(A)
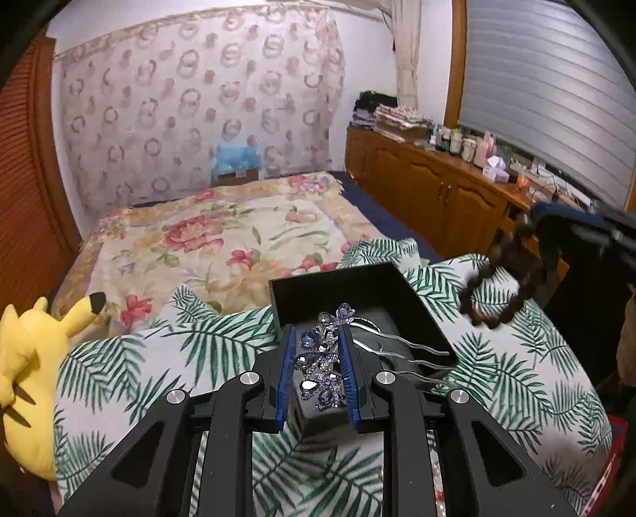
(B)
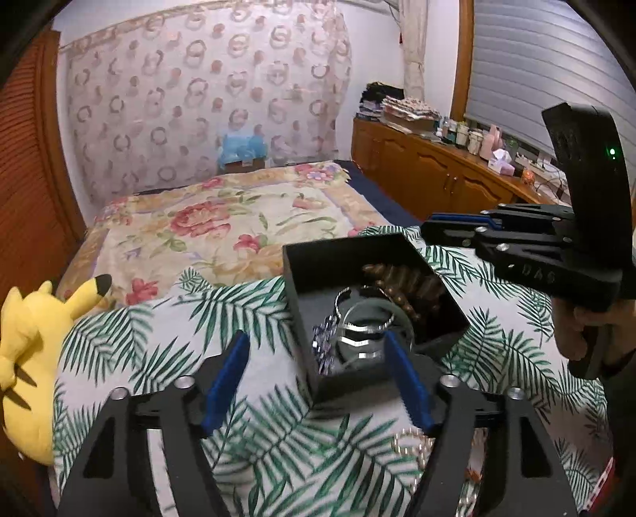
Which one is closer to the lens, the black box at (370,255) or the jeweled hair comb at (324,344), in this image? From the camera's viewpoint, the closer of the black box at (370,255) and the jeweled hair comb at (324,344) is the jeweled hair comb.
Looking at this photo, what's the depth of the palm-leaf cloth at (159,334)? In this image, the depth of the palm-leaf cloth at (159,334) is roughly 203 mm.
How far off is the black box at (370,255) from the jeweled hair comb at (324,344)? The vector from the jeweled hair comb at (324,344) to the black box at (370,255) has a length of 108 mm.
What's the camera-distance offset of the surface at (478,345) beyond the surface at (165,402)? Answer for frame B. The depth of the surface at (478,345) exceeds that of the surface at (165,402) by 153 mm.
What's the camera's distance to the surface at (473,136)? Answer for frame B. The surface at (473,136) sits 1185 mm from the camera.
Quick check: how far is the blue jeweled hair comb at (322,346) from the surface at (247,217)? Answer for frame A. The blue jeweled hair comb at (322,346) and the surface at (247,217) are 948 mm apart.
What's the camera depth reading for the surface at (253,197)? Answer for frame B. The scene depth at the surface at (253,197) is 1036 mm.
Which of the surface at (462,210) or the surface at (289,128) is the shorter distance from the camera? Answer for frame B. Between the surface at (289,128) and the surface at (462,210), the nearer to the camera turns out to be the surface at (462,210).
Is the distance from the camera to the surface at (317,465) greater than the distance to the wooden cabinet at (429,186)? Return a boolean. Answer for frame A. False
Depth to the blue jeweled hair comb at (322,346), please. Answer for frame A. The z-distance from the camera to the blue jeweled hair comb at (322,346) is 137 mm.
